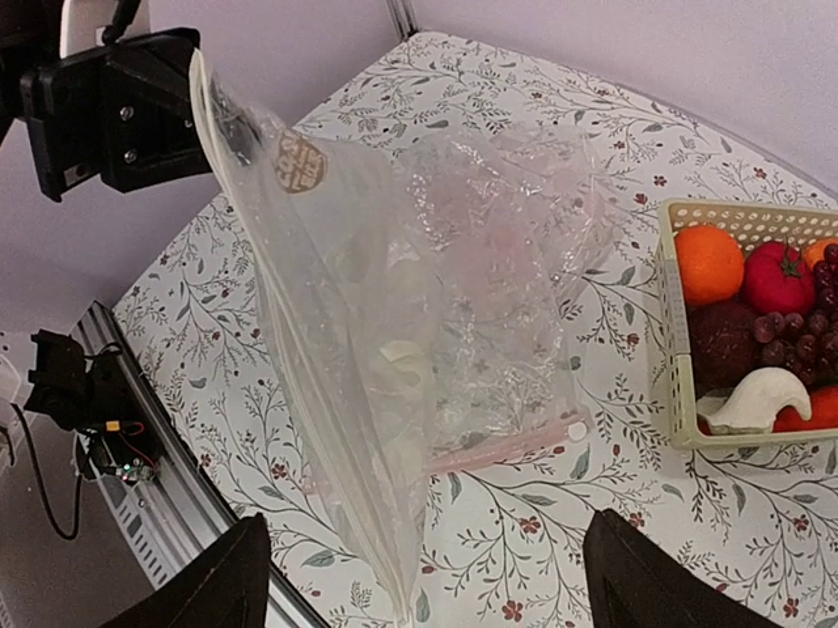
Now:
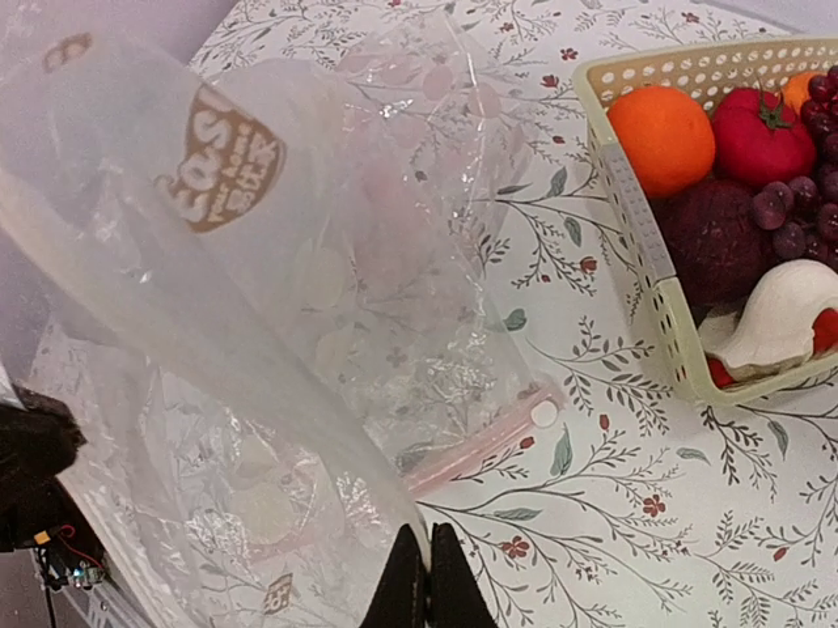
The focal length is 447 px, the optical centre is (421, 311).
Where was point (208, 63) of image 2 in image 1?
[368, 88]
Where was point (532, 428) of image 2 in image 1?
[565, 440]
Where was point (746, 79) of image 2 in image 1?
[783, 234]
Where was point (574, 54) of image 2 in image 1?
[663, 182]
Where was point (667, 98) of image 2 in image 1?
[717, 237]
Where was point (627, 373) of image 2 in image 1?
[641, 420]
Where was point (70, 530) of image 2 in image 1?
[138, 428]
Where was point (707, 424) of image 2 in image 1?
[688, 472]
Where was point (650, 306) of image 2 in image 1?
[668, 378]
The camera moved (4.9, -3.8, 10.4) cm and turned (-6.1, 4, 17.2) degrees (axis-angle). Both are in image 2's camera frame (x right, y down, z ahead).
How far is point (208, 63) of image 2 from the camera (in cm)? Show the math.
Same point in image 1: (368, 88)
Lens distortion: too large to triangulate
Estimated depth ≈ 48.5 cm
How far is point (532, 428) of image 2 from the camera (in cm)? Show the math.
Same point in image 1: (565, 440)
Lens distortion: too large to triangulate
Estimated depth ≈ 26.1 cm
